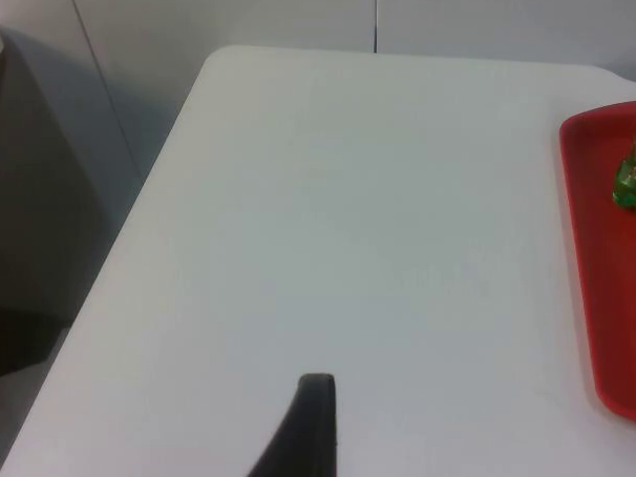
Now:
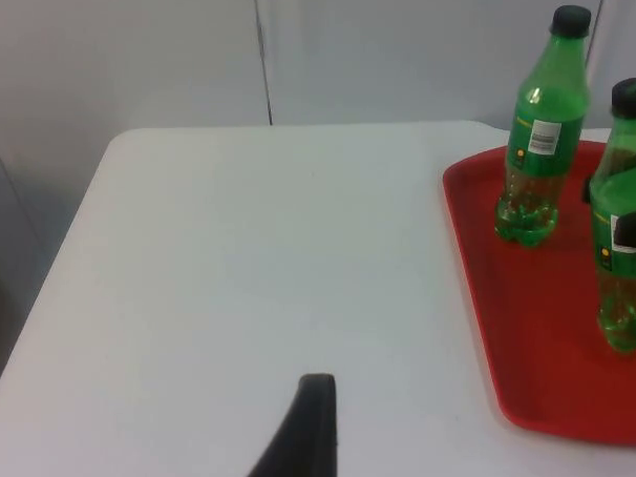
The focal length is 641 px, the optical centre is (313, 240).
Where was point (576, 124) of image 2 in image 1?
out of view
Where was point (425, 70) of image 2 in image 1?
[556, 7]
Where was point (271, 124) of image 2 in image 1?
[375, 52]
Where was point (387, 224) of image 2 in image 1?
[492, 176]
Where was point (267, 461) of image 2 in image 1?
on the gripper
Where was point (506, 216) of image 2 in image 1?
[627, 182]
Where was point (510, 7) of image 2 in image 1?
out of view
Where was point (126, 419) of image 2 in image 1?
[208, 349]
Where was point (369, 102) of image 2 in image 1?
[487, 37]
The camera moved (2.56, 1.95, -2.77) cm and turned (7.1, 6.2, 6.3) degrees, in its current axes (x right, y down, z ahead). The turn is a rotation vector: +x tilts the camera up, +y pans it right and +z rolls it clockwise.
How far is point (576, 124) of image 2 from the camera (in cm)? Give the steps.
Same point in image 1: out of view, so can't triangulate
Estimated depth: about 56.4 cm
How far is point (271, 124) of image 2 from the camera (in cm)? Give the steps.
Same point in image 1: (375, 52)
Lens distortion: small
Corrected for the turn = (375, 52) rotated by (-7.1, -6.2, -6.3) degrees = (289, 134)
Disparity in x = 289 - 271 = 18 px
Pixels from centre = 289 - 313 = -24 px
Depth = (focal length * move right - pixels from centre * move ahead) / disparity = (641 * 2.56 - (-24) * (-2.77)) / 18 = (1640.96 - 66.48) / 18 = 1574.48 / 18 = 87.5 cm
